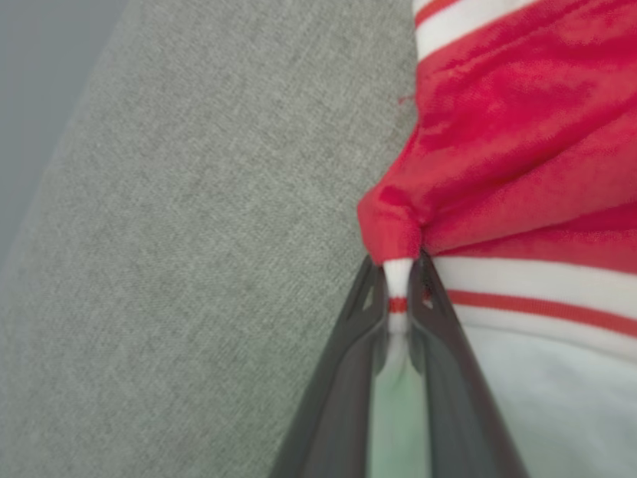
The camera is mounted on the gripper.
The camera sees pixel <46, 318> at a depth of 133 millimeters.
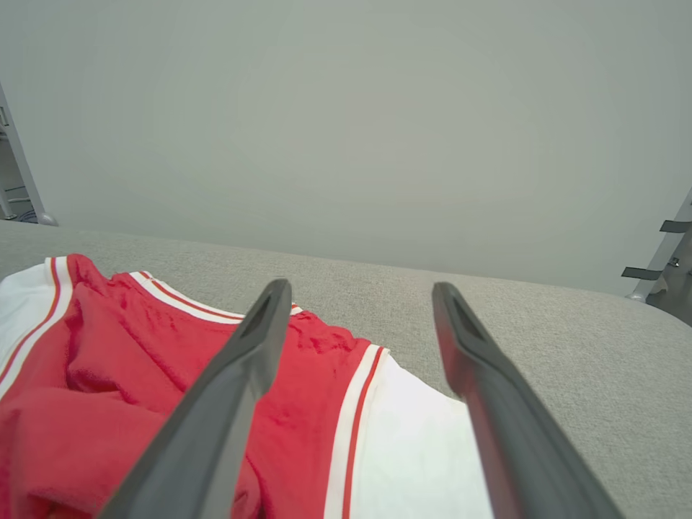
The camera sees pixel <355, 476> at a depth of 188 millimeters.
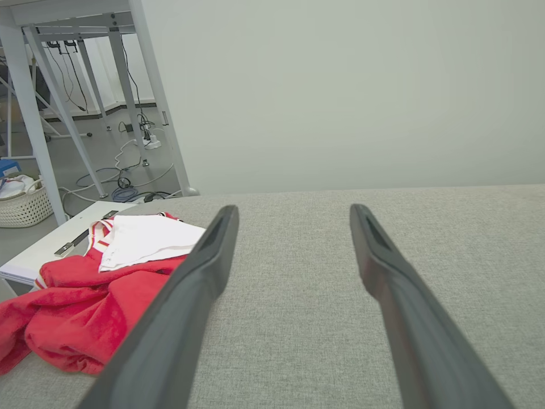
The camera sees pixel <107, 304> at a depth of 257 millimeters.
